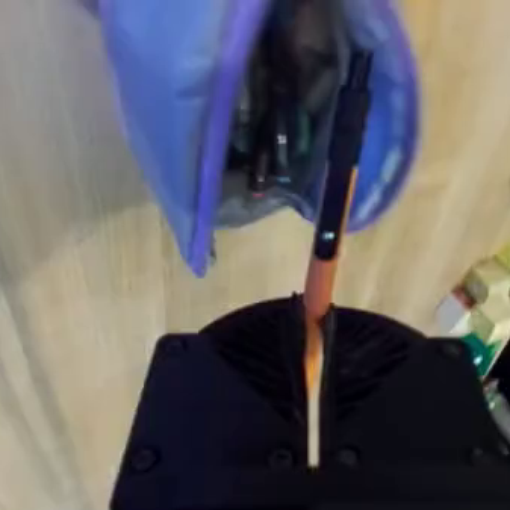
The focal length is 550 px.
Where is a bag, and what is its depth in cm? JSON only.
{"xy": [229, 65], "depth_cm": 17.4}
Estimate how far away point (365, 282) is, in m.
0.471
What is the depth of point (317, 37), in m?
0.249
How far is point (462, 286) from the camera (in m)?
0.556
